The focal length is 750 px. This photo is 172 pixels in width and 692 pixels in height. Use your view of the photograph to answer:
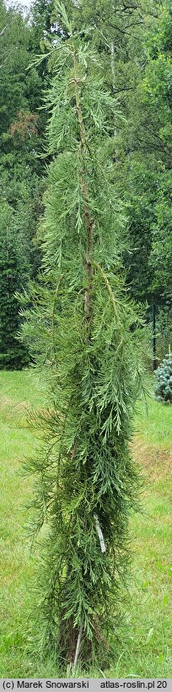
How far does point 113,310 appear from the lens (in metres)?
3.45

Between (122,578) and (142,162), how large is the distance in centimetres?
2046

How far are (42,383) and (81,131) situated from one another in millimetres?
1244

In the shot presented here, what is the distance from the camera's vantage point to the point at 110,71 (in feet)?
80.0

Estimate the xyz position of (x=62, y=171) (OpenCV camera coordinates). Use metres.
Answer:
(-0.11, -0.84, 3.61)

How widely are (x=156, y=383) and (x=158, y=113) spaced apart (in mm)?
18276

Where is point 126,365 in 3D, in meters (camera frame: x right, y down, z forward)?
(0.19, 0.09, 3.41)

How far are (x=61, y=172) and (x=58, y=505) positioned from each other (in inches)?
64.2

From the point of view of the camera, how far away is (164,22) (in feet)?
55.3

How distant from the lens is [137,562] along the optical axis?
599 centimetres

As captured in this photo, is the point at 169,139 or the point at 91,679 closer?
the point at 91,679

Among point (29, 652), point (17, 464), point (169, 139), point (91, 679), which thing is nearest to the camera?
point (91, 679)

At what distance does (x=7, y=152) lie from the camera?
36219 mm

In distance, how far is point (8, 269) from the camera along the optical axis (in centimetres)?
2130

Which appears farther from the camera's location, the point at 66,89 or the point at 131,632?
the point at 131,632

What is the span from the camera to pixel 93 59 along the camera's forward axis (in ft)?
12.1

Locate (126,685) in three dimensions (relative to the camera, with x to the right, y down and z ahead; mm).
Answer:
(180, 1489, 3281)

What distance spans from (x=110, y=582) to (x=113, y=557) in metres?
0.15

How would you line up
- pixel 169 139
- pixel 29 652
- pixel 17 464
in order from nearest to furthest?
pixel 29 652 → pixel 17 464 → pixel 169 139

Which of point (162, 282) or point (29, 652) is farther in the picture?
point (162, 282)

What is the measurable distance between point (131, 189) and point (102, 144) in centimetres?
1825

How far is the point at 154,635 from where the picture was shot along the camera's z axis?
14.8ft

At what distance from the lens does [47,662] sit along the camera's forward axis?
3.73m
